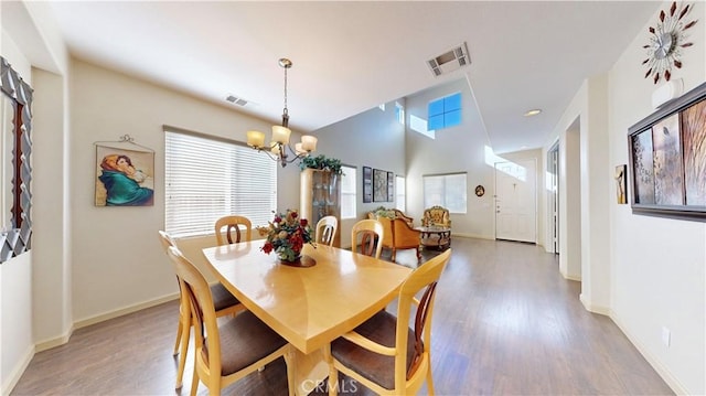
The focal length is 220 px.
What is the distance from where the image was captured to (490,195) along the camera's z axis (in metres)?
6.44

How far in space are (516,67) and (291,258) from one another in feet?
8.94

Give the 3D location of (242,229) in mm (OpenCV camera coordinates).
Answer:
(-1653, 477, 3340)

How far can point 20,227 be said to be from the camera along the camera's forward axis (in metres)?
1.59

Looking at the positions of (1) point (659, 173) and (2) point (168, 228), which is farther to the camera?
(2) point (168, 228)

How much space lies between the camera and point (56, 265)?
1868 millimetres

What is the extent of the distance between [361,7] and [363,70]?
75 cm

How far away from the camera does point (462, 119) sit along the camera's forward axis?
6.81 metres

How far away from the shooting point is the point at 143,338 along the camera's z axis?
198cm

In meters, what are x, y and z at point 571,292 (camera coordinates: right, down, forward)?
(2.79, 1.21, 2.86)

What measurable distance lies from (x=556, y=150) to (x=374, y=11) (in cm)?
474

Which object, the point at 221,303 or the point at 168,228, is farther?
the point at 168,228

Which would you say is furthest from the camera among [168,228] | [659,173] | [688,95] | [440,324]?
[168,228]

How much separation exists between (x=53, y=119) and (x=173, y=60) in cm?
105

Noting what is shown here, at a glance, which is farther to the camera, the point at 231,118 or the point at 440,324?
the point at 231,118

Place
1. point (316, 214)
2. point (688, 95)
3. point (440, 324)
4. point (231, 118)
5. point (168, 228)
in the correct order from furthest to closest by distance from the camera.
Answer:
point (316, 214) → point (231, 118) → point (168, 228) → point (440, 324) → point (688, 95)

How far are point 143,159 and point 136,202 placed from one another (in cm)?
48

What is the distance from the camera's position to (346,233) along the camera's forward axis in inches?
214

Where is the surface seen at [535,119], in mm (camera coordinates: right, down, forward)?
(2902, -1245, 3561)

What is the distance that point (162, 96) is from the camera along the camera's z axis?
8.67 feet

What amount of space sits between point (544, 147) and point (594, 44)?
4202mm

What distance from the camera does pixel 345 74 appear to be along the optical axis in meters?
2.34

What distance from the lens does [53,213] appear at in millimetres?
1853
